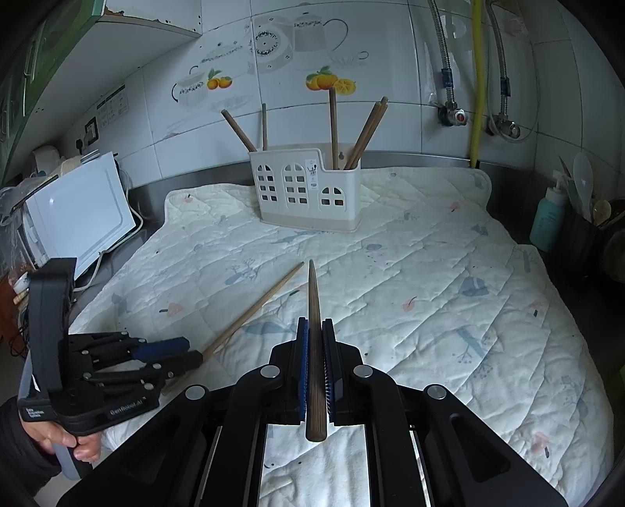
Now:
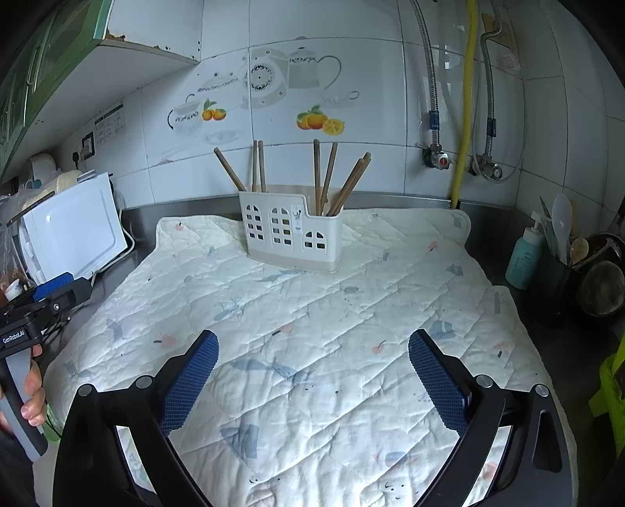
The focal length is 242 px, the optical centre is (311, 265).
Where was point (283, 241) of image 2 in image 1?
[299, 200]
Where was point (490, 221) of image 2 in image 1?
[510, 184]
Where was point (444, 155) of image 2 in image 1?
[461, 111]
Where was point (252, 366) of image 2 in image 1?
[268, 329]
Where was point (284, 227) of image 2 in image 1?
[298, 185]
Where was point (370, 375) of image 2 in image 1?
[402, 334]
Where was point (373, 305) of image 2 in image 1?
[399, 261]
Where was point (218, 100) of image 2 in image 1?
[223, 69]
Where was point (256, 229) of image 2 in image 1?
[268, 191]
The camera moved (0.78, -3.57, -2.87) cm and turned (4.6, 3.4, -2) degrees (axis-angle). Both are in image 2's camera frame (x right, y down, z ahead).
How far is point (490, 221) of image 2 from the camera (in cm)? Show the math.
Match in image 1: (510, 184)
Lens distortion: too large to triangulate
Depth by eye ≈ 45.7 cm
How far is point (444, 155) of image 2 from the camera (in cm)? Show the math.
Match in image 1: (461, 111)
Lens distortion: too large to triangulate
Depth by eye ≈ 37.0 cm
